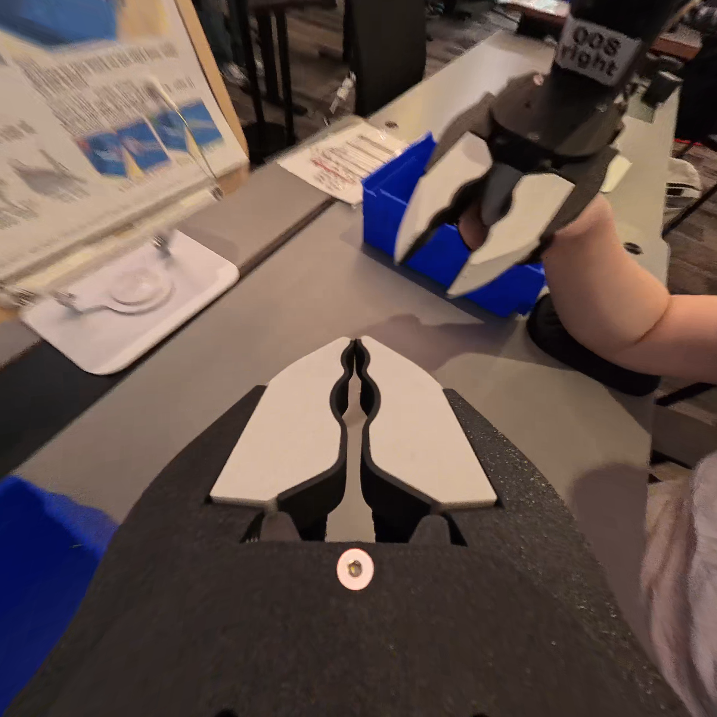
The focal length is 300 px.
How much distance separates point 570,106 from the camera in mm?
178

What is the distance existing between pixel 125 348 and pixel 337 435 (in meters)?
0.398

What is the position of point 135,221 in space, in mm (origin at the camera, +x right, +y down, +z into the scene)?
(-207, -127, 280)

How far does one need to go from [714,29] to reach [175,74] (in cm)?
210.8

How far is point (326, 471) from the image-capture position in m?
0.069

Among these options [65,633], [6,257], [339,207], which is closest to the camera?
[65,633]

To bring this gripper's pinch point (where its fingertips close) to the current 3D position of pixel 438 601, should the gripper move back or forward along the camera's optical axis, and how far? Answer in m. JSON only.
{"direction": "back", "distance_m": 0.098}

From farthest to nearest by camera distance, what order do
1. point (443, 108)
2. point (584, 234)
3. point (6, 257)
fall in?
1. point (443, 108)
2. point (584, 234)
3. point (6, 257)

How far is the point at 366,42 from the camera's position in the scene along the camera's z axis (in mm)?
927

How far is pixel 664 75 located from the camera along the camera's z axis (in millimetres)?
1020

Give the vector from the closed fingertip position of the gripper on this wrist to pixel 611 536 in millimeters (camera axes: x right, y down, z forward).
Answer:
(270, 198, 176)

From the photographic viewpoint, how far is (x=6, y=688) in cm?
22.1

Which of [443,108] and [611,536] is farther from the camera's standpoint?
[443,108]

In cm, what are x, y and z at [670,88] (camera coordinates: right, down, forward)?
(106.3, -91.9, 102.5)

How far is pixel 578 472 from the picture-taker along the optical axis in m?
0.351

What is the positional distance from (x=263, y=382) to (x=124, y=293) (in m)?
0.224

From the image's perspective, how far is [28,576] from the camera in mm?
246

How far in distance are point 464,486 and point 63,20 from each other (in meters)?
0.387

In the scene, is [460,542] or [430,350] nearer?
[460,542]

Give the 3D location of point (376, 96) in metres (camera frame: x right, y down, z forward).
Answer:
(0.064, -0.909, 1.045)

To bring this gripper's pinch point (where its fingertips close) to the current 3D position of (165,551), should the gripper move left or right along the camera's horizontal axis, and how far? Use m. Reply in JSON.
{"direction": "left", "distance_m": 0.034}

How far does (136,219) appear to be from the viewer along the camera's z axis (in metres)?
0.279

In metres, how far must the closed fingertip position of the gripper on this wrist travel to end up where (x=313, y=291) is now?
0.322

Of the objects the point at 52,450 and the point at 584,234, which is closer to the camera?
the point at 584,234

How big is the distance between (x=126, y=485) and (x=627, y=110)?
1.644 m

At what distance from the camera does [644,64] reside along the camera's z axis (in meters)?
1.122

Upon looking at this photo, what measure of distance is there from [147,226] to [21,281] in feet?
0.335
